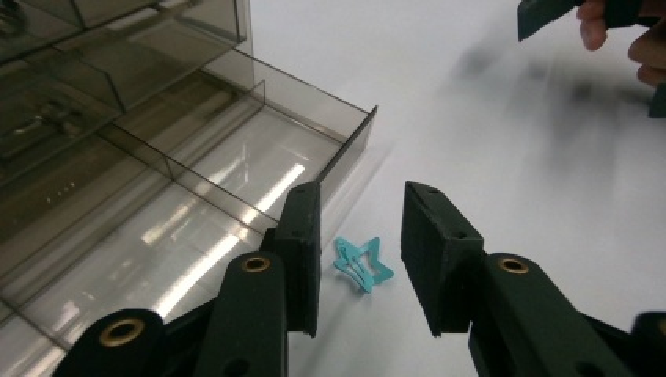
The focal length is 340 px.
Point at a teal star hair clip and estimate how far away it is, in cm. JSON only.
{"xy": [362, 264], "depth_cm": 14.6}
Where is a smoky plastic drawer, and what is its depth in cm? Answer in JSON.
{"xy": [236, 172], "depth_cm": 17.1}
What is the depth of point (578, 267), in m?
0.16
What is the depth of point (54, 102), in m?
0.11
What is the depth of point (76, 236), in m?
0.14
